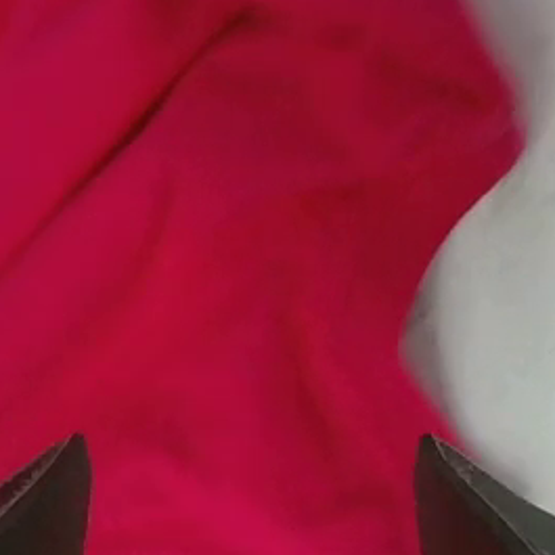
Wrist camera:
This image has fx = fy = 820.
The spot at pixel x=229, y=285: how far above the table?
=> 0.0 cm
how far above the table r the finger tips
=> 12.6 cm
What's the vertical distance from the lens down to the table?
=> 25.8 cm
